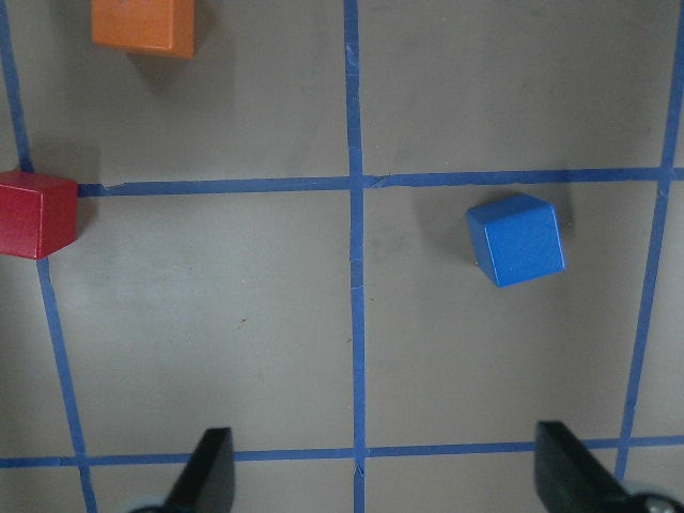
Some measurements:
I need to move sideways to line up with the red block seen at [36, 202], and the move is twenty-one centimetres to the left.
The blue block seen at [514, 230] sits thirty-four centimetres from the camera.
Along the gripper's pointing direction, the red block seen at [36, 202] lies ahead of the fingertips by seventeen centimetres.
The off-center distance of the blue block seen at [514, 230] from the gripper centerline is ten centimetres to the right.
